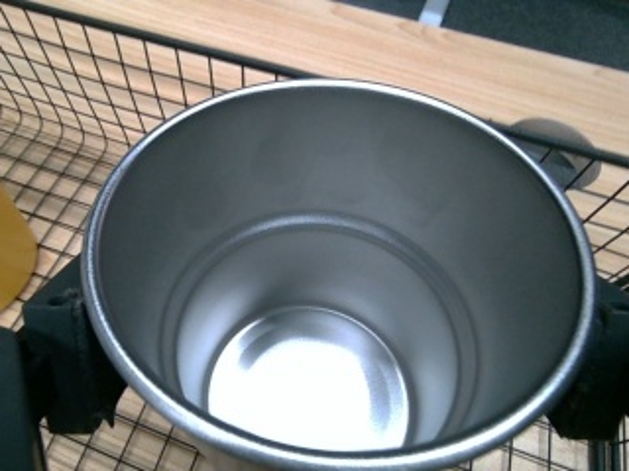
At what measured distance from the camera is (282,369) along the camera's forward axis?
0.357ft

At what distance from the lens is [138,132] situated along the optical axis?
0.217 m

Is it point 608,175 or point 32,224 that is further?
point 608,175

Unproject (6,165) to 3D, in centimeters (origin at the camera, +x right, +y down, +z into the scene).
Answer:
(-15.5, -3.5, 20.1)

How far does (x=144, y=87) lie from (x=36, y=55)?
75mm

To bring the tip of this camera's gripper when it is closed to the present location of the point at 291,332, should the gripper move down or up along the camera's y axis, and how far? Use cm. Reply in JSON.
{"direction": "down", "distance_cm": 2.0}

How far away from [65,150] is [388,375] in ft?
0.636

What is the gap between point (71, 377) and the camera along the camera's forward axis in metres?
0.064

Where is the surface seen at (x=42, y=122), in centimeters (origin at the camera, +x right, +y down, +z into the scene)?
(-14.6, -6.1, 21.7)

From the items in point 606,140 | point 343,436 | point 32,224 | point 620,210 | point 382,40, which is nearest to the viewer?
point 343,436

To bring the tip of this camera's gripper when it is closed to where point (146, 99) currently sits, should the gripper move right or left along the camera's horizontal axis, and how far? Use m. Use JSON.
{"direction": "left", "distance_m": 0.093}

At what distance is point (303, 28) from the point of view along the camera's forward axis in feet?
0.899

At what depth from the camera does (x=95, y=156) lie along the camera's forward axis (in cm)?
20.9

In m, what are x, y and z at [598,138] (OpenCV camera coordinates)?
(0.154, -0.053, 0.245)

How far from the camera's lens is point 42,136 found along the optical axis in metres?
0.212

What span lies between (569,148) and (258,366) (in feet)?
0.370

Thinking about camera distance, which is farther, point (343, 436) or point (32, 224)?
point (32, 224)

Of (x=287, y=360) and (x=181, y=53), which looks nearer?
(x=287, y=360)

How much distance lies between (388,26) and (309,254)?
0.230m

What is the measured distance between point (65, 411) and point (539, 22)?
5.386 ft

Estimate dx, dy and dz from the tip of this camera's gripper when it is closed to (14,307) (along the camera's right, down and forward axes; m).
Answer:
(-0.124, 0.023, 0.054)

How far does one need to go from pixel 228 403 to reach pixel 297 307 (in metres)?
0.031

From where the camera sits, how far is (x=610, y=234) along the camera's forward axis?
21.4cm

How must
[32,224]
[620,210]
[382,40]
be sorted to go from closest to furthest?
1. [32,224]
2. [620,210]
3. [382,40]

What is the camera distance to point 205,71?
0.809 ft

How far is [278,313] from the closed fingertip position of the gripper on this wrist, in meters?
0.018

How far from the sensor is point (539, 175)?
77mm
